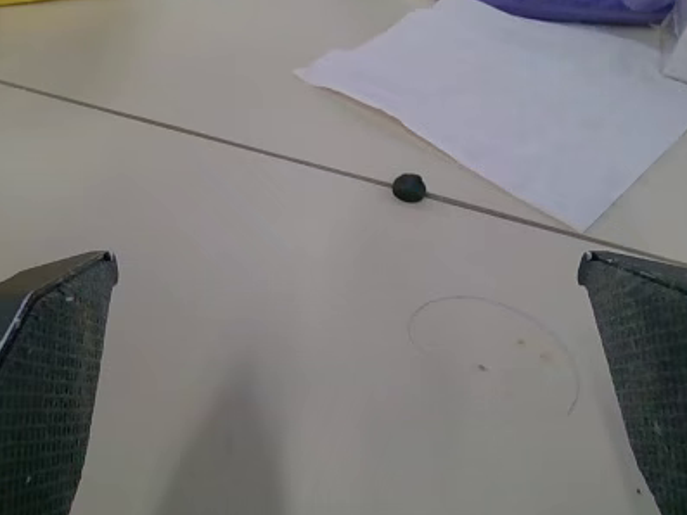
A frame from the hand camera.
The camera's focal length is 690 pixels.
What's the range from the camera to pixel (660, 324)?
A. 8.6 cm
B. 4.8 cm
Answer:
A.
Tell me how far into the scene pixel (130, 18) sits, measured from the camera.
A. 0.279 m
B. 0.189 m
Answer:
A.
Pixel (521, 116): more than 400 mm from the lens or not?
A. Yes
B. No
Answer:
B.
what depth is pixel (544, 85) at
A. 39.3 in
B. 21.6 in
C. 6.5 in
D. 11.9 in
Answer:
D.
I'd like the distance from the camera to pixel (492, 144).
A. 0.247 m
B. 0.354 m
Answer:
A.
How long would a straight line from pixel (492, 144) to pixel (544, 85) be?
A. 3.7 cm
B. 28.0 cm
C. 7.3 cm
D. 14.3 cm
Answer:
C.
